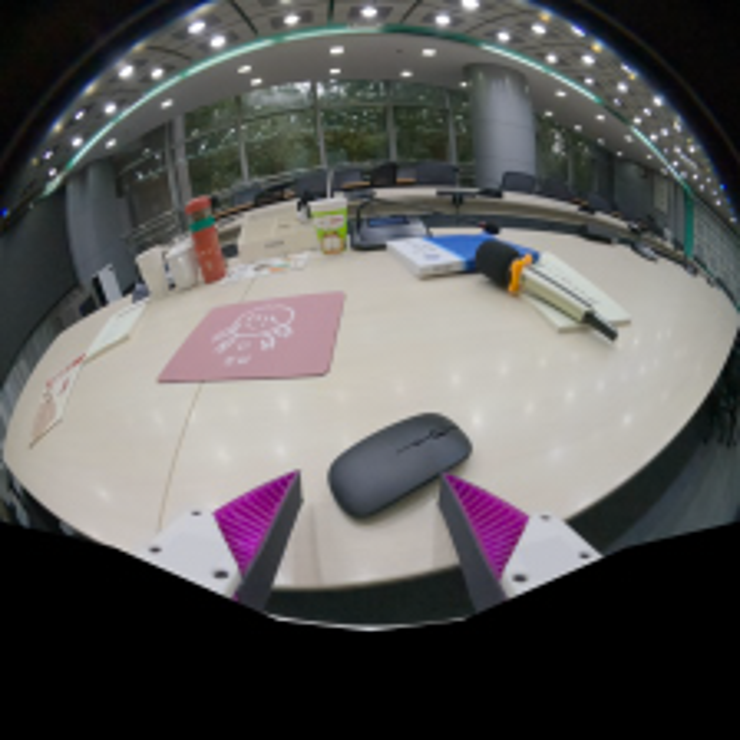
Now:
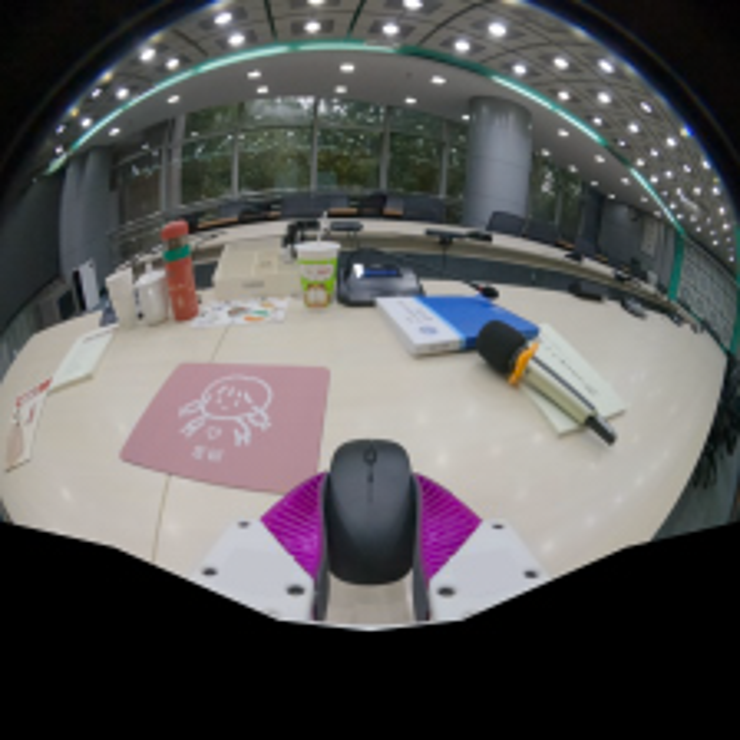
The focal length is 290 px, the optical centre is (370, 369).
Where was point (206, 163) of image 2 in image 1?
[212, 158]
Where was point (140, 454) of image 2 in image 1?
[176, 374]
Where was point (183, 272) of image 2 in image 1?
[210, 238]
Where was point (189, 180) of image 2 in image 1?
[198, 176]
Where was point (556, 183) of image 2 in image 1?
[566, 143]
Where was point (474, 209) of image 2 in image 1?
[486, 172]
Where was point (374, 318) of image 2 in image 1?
[386, 257]
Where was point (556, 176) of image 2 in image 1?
[565, 136]
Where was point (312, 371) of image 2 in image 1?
[329, 295]
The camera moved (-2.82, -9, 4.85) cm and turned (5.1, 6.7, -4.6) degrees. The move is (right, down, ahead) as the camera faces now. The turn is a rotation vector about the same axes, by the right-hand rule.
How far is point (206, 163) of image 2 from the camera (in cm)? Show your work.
Same point in image 1: (212, 158)
Lens distortion: too large to triangulate
Depth ≈ 333.8 cm
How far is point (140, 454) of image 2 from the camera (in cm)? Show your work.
Same point in image 1: (176, 374)
Lens distortion: too large to triangulate
Depth ≈ 24.9 cm
